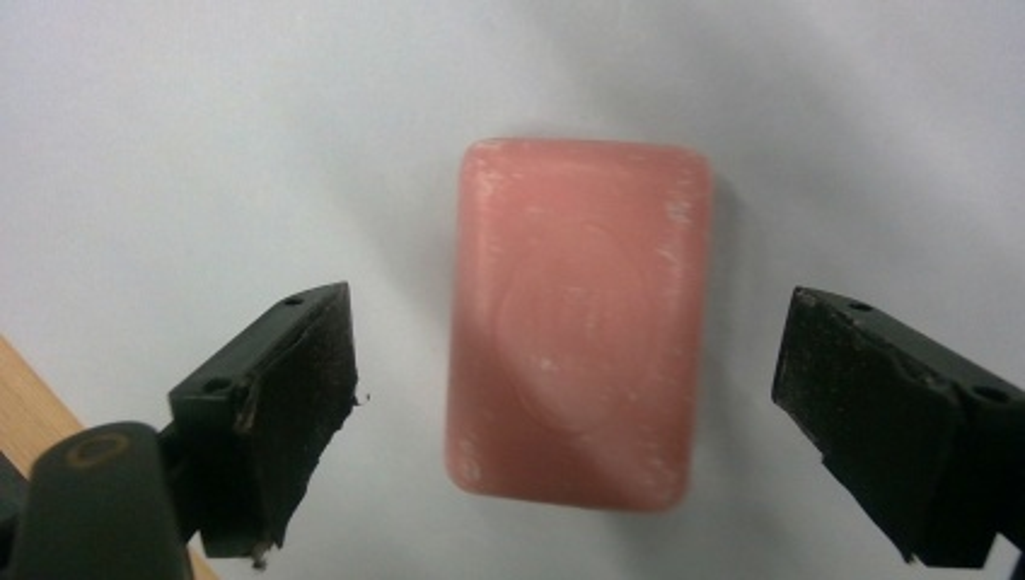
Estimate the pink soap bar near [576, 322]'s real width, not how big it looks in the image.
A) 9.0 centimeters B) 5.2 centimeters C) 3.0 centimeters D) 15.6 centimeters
B
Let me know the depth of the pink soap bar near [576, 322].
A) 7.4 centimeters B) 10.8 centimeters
B
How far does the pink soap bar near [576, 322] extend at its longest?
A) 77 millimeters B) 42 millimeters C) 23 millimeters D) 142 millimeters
A
